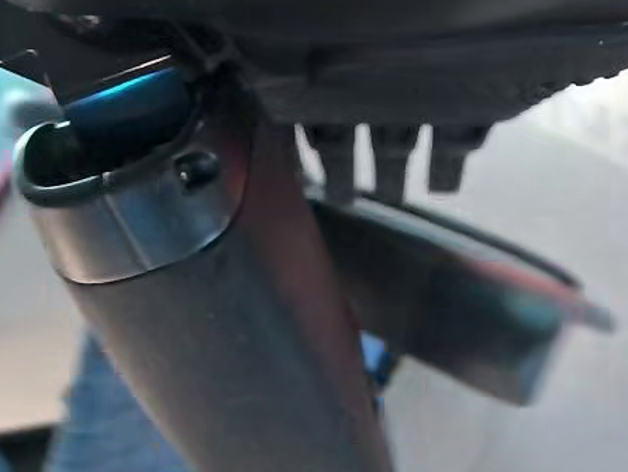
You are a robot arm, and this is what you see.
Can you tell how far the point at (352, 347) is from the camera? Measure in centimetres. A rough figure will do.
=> 8
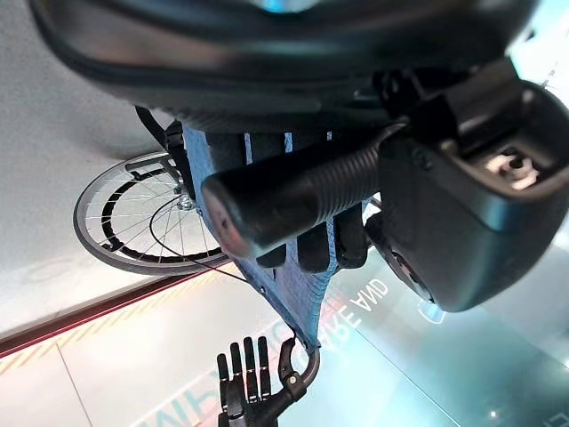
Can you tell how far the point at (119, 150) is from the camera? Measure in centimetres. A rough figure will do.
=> 75
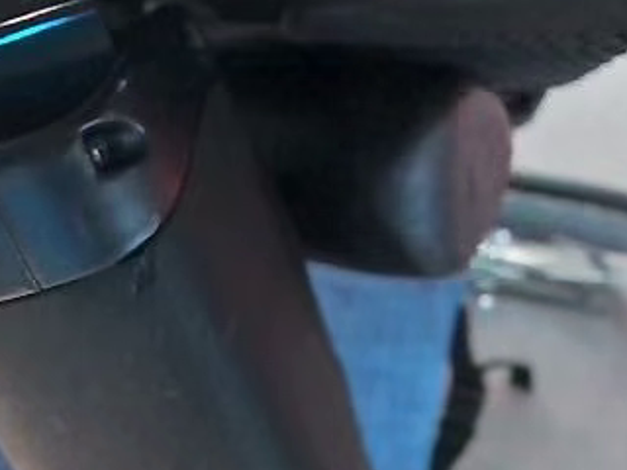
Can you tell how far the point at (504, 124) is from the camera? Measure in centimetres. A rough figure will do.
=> 9
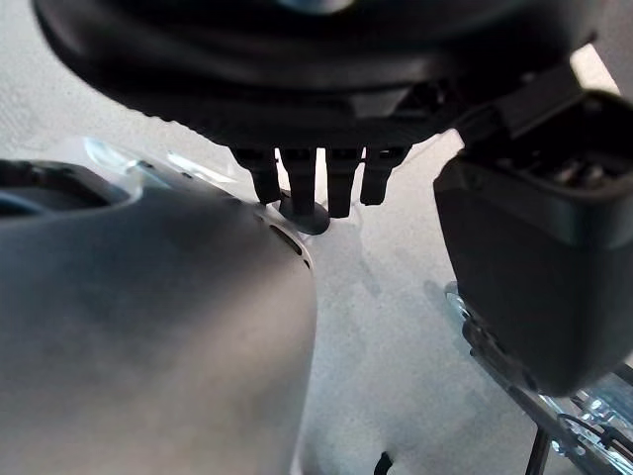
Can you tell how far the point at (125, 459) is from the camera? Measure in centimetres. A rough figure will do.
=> 6
